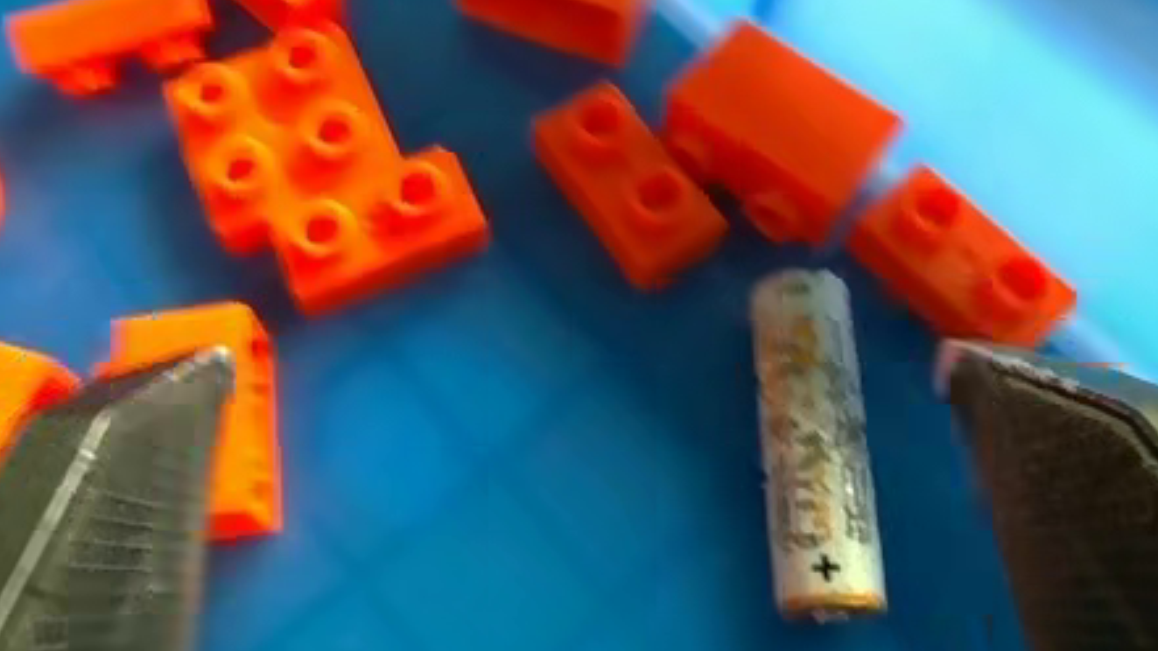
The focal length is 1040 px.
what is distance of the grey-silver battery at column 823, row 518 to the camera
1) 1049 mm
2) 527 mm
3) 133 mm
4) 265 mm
3

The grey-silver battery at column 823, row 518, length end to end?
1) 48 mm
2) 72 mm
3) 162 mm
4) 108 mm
1

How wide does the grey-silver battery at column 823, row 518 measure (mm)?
13 mm

